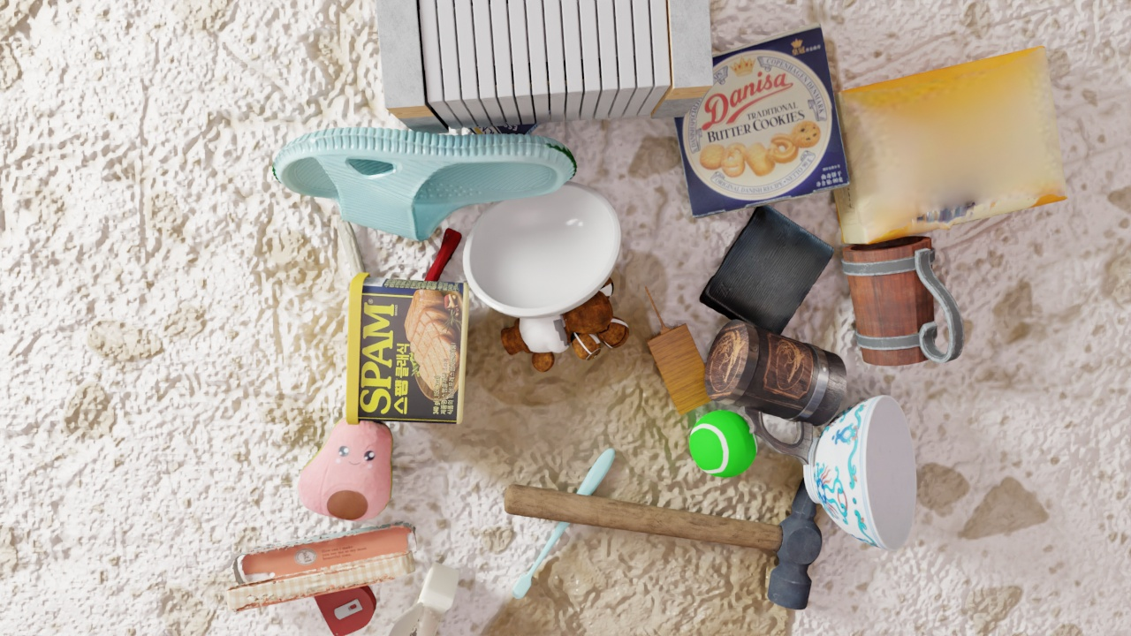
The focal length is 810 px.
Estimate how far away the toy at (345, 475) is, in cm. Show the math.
Edge pixels: (344, 420), (345, 520)
Real size across the view ≈ 9.8 cm
Size in the image = sqrt((345 - 344)^2 + (520 - 420)^2) = 100 px
Depth = focal length * real size / size in the image = 810 * 9.8 / 100 = 79.4 cm
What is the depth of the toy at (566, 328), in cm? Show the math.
Edge pixels: (506, 351), (612, 306)
Real size across the view ≈ 11.1 cm
Size in the image = sqrt((612 - 506)^2 + (351 - 306)^2) = 115 px
Depth = focal length * real size / size in the image = 810 * 11.1 / 115 = 78.2 cm
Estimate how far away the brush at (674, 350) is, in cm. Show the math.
Edge pixels: (646, 286), (698, 406)
Real size across the view ≈ 13.0 cm
Size in the image = sqrt((698 - 646)^2 + (406 - 286)^2) = 131 px
Depth = focal length * real size / size in the image = 810 * 13.0 / 131 = 80.4 cm
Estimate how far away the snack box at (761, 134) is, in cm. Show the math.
Edge pixels: (741, 47), (772, 202)
Real size across the view ≈ 14.5 cm
Size in the image = sqrt((772 - 741)^2 + (202 - 47)^2) = 158 px
Depth = focal length * real size / size in the image = 810 * 14.5 / 158 = 74.3 cm
